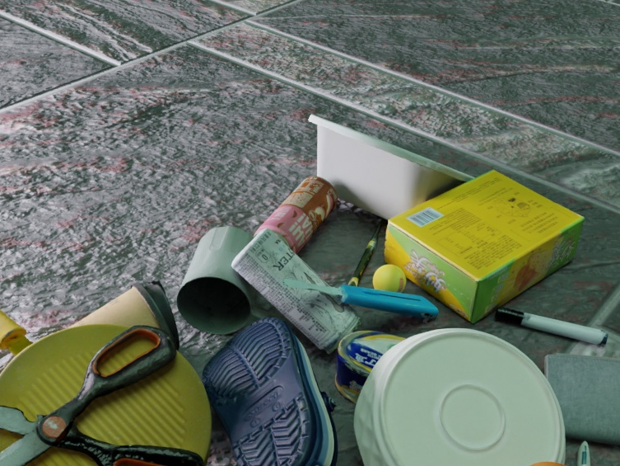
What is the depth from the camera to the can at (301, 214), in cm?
98.8
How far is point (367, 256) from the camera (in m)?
0.977
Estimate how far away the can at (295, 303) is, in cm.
82.3
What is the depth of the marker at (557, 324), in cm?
88.6
